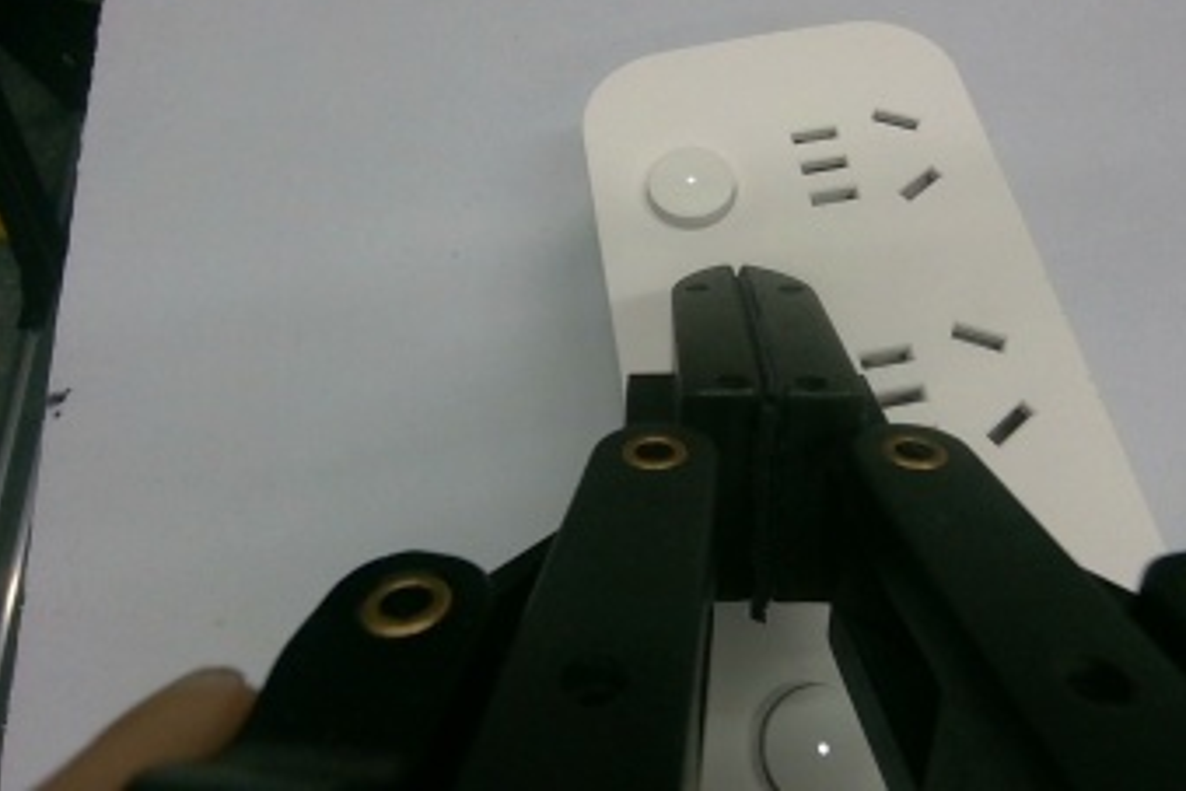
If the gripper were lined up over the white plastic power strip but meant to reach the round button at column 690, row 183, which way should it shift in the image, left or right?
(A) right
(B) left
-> (B)
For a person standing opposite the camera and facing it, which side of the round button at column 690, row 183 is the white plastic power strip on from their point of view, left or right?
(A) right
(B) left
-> (B)
